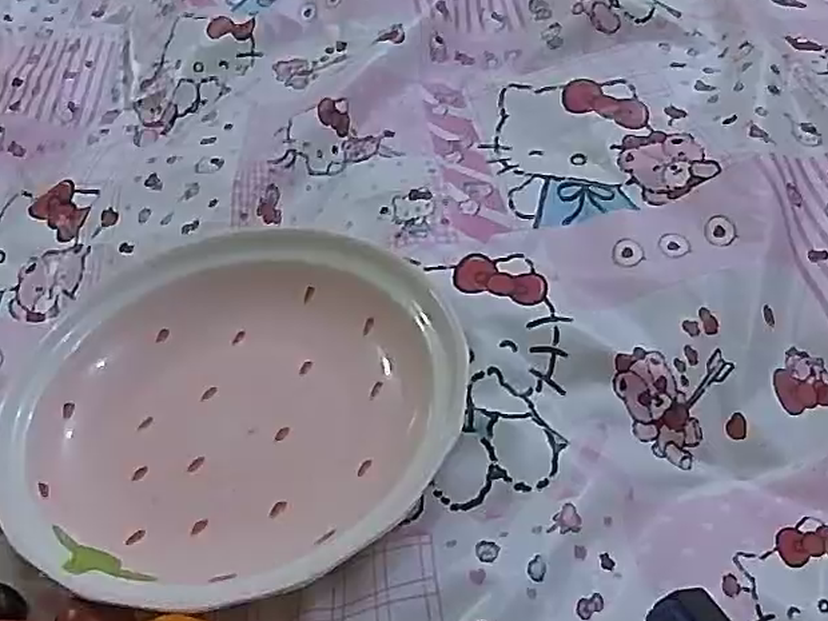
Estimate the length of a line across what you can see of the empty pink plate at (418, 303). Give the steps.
Actual size ≈ 19.6 cm
Opposite edges: (21, 558), (432, 288)
Apparent size = √((432 - 21)² + (558 - 288)²) = 492 px
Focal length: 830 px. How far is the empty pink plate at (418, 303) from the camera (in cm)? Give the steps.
Distance from the camera = focal length · actual size / apparent size = 830 · 19.6 / 492 = 33.1 cm
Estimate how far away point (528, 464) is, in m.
0.286
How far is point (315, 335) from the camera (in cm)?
36.9
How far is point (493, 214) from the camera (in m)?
0.388
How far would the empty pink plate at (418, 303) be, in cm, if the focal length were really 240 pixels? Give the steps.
Distance from the camera = focal length · actual size / apparent size = 240 · 19.6 / 492 = 9.6 cm
